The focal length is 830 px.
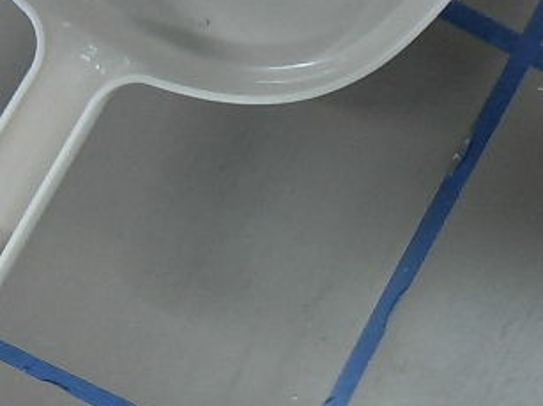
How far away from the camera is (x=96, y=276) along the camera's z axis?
383mm

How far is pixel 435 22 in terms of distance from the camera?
13.93 inches

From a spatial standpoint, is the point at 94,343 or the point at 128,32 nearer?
the point at 128,32

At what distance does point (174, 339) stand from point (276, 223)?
0.073m

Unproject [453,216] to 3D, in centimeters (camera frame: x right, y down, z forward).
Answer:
(8.1, 0.6, 36.6)

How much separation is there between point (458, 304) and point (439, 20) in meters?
0.127

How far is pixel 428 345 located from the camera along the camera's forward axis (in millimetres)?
377

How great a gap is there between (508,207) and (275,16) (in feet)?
0.432

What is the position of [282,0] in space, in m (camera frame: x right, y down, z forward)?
(0.005, -0.086, 0.352)

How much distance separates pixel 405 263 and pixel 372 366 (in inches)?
2.01

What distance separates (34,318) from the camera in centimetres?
38.8

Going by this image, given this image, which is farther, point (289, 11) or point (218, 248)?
point (218, 248)

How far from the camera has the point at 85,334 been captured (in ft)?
1.271

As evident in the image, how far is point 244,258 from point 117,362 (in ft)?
0.259

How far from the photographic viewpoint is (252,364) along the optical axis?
38.4 centimetres

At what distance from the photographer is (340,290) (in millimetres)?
375

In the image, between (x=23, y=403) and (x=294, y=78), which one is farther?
(x=23, y=403)

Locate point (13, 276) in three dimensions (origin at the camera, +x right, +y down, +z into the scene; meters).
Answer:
(-0.119, 0.034, 0.386)

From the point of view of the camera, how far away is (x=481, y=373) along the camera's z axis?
1.237 ft

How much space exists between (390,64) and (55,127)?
0.470 feet

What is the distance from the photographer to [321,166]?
0.367 m
